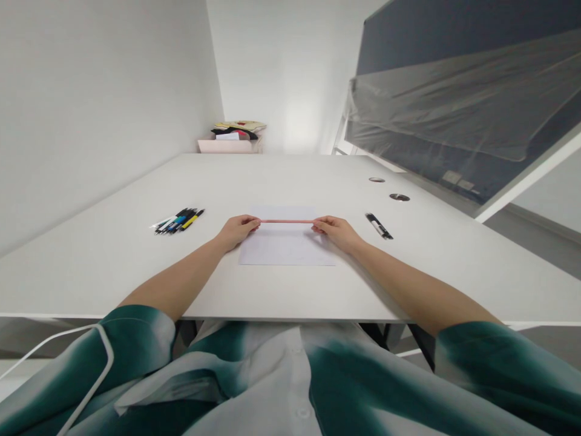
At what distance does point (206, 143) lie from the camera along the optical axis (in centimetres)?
140.6

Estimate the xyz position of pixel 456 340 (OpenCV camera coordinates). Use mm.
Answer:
(211, 209, 263)

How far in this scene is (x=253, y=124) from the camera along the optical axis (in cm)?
196.6

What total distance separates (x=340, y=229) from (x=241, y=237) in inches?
9.01

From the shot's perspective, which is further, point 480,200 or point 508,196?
point 480,200

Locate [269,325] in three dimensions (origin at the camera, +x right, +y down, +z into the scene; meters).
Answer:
(-0.041, 0.271, 0.352)

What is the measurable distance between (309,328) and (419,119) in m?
1.158

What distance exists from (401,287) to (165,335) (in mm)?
370

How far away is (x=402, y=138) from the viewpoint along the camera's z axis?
3.566 feet

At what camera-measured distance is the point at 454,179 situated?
33.89 inches

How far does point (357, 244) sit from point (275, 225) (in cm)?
22.4

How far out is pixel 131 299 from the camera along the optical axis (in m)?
0.244

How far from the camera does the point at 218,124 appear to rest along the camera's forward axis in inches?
70.66

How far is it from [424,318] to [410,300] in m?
0.033

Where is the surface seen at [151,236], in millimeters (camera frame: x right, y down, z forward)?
(-362, 64, 453)

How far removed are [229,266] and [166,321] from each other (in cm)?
15.3

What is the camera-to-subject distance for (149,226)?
48.7 centimetres

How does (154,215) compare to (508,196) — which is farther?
(508,196)

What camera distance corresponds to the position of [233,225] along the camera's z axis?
422 mm

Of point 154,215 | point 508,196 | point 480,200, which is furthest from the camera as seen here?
point 480,200

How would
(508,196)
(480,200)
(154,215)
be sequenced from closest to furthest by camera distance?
(154,215)
(508,196)
(480,200)

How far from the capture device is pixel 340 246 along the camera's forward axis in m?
0.437
